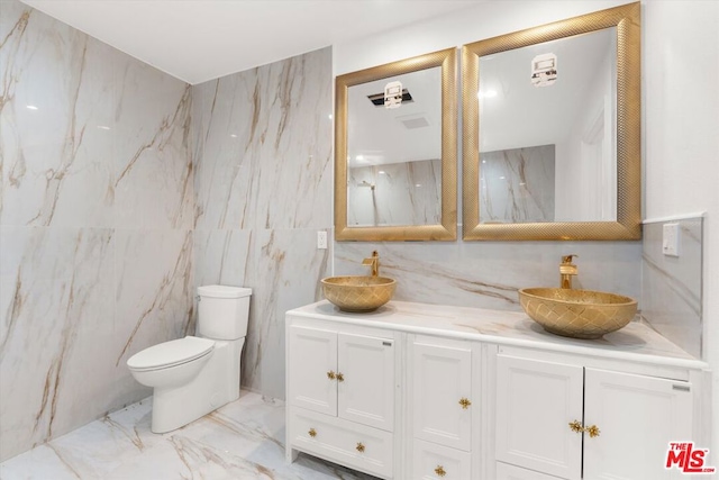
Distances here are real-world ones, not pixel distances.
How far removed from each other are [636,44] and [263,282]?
8.10 ft

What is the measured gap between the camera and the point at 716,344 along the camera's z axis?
3.09 ft

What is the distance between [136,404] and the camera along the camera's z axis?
234 centimetres

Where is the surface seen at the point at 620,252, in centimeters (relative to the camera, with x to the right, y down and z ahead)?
(119, 6, 152)

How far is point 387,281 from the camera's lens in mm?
1932

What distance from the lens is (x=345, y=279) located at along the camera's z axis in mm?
2041

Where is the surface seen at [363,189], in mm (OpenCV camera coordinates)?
(25, -318, 2090)

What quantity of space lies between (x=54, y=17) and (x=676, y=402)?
11.1ft

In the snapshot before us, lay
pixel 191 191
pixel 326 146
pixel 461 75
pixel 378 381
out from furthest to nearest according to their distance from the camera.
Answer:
pixel 191 191 → pixel 326 146 → pixel 461 75 → pixel 378 381

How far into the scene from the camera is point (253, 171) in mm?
2482

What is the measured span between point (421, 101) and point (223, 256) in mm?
1850

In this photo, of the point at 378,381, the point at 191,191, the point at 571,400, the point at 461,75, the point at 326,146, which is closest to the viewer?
the point at 571,400

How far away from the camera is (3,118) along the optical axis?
1724mm

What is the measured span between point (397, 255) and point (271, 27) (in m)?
1.57

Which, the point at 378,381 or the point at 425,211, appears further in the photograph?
the point at 425,211

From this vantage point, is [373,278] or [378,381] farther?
[373,278]

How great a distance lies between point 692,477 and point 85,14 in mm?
3353

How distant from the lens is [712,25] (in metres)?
0.94

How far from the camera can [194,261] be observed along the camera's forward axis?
2.75 metres

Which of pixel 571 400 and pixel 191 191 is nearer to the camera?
pixel 571 400

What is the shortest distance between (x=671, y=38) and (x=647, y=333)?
111 cm

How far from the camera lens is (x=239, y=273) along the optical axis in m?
2.55

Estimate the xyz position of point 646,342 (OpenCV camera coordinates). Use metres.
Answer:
(1.04, 0.37, 1.21)
